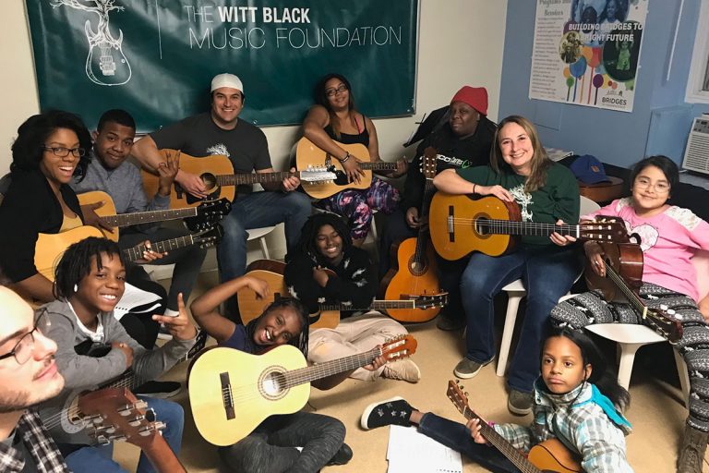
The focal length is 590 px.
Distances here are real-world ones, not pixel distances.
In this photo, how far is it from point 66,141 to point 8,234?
0.39 m

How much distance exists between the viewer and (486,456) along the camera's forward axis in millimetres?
2025

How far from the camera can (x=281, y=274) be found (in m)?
2.64

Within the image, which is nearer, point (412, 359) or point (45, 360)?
point (45, 360)

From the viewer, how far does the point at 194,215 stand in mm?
2824

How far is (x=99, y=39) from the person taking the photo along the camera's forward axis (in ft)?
9.75

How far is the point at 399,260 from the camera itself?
114 inches

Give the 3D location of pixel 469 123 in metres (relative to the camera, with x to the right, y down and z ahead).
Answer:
(0.58, -0.57, 2.99)

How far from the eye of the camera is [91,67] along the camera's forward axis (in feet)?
9.84

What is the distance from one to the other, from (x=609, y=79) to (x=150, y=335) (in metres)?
2.69

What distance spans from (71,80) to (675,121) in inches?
121

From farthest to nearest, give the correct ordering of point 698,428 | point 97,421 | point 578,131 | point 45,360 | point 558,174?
point 578,131
point 558,174
point 698,428
point 97,421
point 45,360

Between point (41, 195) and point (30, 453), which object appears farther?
point (41, 195)

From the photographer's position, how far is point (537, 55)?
3.70m

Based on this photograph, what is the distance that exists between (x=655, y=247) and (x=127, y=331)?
6.75 feet

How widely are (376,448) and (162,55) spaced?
2.26m

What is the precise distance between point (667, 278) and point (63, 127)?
7.88 ft

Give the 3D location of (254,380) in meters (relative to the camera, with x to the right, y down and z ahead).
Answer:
(-0.32, 0.46, 1.90)

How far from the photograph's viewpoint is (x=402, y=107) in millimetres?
3799

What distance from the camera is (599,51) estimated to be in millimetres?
3264

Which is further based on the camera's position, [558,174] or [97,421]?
[558,174]

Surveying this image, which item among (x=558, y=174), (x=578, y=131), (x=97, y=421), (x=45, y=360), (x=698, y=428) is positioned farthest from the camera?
(x=578, y=131)

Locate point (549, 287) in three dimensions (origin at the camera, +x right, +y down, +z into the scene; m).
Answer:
(0.81, 0.21, 2.44)
